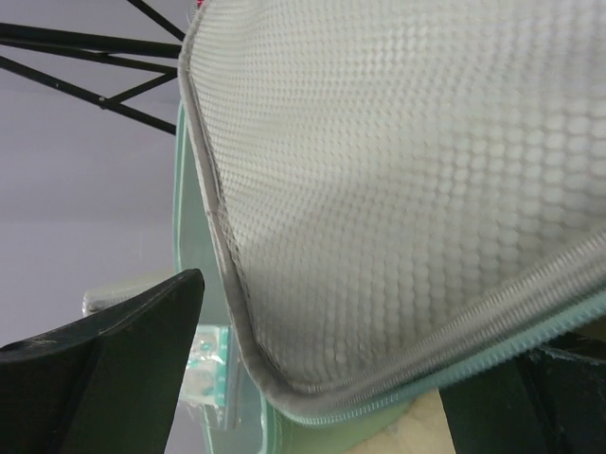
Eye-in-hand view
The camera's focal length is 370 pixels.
depth gap the point at 240,134 vs the point at 120,324 ... 0.083 meters.
the point at 44,148 depth (from camera) ... 0.731 meters.
the point at 493,401 distance from viewpoint ... 0.087 meters.
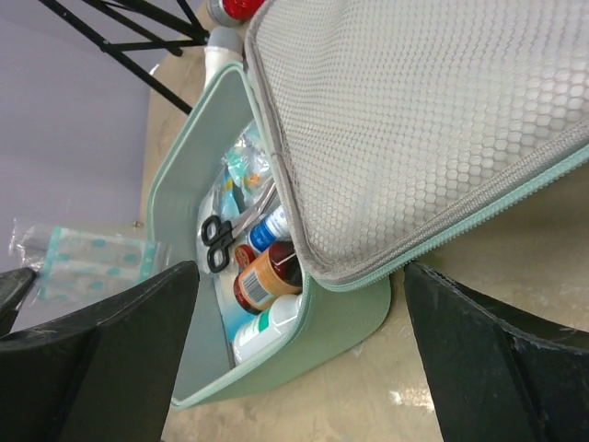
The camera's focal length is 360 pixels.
depth gap the point at 355,360 vs the point at 526,93 ... 0.148 meters.
the point at 509,420 depth (from camera) ... 0.075 meters.
the point at 14,248 distance from viewpoint ... 0.498 meters.
